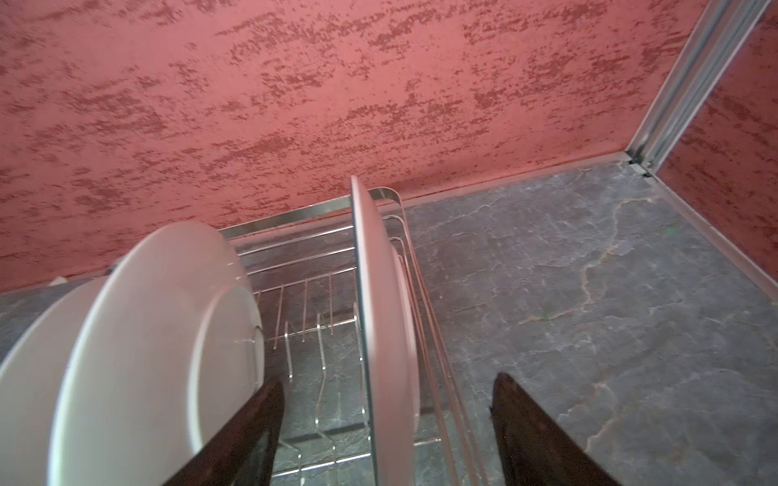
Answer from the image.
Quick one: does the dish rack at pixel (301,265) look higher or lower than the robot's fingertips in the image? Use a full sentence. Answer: In the image, the dish rack at pixel (301,265) appears higher than the robot's fingertips.
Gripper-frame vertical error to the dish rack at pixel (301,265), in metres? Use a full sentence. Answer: The up/down move of the end effector in its own frame that lines it up with the dish rack at pixel (301,265) is 0.116 meters down.
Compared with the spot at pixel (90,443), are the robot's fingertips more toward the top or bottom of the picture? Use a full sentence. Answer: The robot's fingertips are closer to the top edge than the spot at pixel (90,443).
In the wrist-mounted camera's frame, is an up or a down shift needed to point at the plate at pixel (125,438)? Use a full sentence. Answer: To aim directly at the plate at pixel (125,438), the end effector must shift, in its own camera frame, down.
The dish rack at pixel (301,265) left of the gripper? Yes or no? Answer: yes
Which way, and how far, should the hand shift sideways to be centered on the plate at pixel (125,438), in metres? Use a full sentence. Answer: The lateral shift required before the jaws line up with the plate at pixel (125,438) is 0.104 meters left.
